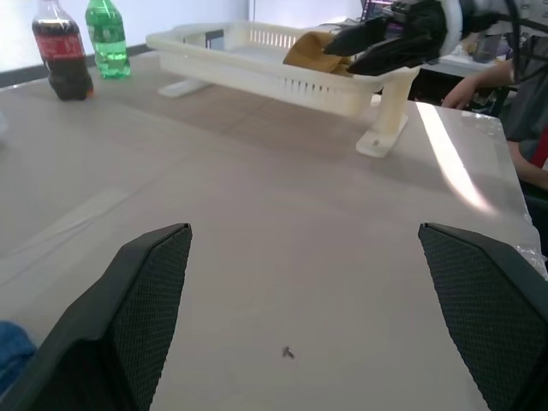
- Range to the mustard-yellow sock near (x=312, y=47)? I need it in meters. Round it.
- 0.45 m
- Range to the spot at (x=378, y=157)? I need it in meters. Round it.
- 0.43 m
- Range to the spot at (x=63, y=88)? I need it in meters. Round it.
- 0.52 m
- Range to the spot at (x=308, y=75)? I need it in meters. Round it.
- 0.39 m
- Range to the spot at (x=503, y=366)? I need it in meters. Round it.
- 0.07 m
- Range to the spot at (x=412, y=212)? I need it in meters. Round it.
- 0.34 m
